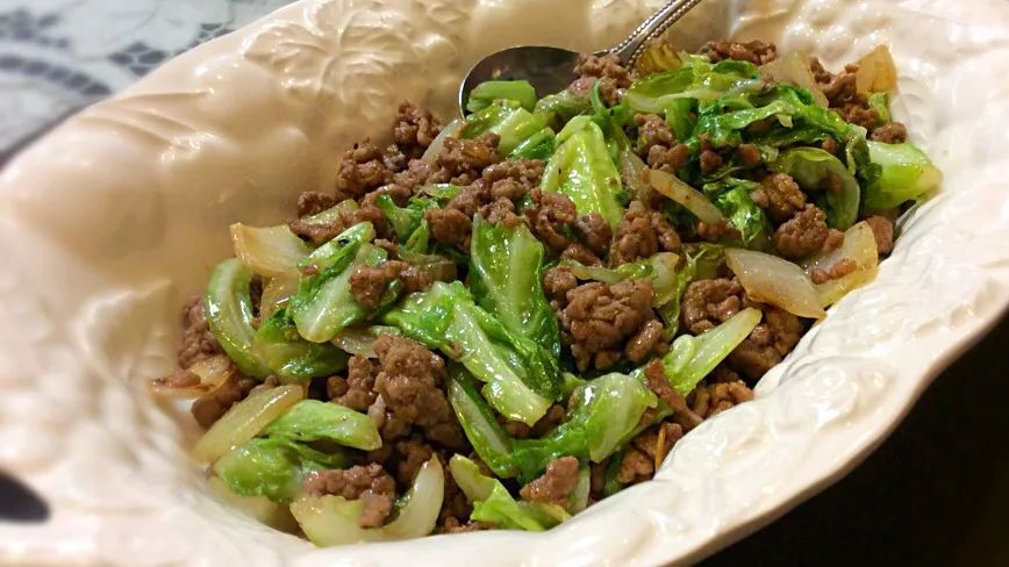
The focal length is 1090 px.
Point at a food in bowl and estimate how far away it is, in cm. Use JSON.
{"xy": [541, 292], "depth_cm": 32.5}
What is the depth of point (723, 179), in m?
0.348
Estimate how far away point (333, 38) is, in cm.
37.2
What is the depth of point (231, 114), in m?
0.345
